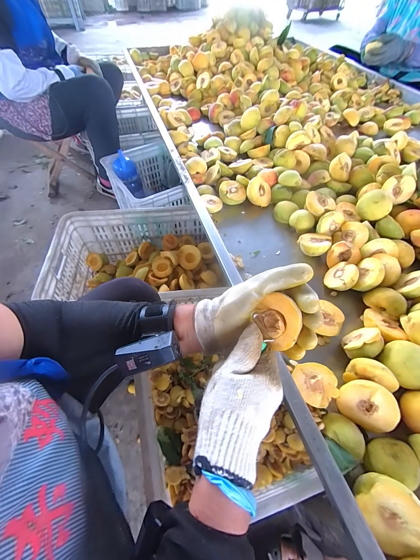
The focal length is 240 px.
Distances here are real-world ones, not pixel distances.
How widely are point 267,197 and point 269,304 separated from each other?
42.1 centimetres

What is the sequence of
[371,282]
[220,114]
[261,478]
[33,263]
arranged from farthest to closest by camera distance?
1. [33,263]
2. [220,114]
3. [261,478]
4. [371,282]

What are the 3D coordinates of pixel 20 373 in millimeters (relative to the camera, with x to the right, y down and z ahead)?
(-170, 84, 214)

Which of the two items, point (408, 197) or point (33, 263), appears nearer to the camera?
point (408, 197)

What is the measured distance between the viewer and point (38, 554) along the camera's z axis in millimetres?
164

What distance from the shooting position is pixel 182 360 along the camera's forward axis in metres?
0.572

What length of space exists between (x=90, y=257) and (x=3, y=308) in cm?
66.8

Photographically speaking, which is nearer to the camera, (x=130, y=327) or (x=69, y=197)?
(x=130, y=327)

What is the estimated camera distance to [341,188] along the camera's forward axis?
0.617 meters

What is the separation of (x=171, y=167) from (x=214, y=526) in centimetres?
115.4

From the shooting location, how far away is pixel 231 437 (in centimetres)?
20.2

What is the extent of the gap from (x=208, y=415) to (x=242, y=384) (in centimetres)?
4.1

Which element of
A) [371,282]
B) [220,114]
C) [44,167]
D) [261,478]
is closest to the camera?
[371,282]

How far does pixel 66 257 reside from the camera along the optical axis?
29.34 inches

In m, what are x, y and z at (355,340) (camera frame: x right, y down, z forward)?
(0.225, 0.094, 0.368)

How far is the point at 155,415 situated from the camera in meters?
0.503

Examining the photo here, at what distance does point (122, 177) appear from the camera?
99.3cm

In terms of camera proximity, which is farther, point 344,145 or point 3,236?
point 3,236

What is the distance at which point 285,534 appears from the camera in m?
0.536

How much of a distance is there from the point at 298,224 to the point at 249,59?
101.2cm

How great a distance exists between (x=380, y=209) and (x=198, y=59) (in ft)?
3.464

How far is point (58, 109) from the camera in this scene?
37.43 inches

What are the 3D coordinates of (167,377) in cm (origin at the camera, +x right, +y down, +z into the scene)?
(-9.7, 22.1, 53.8)
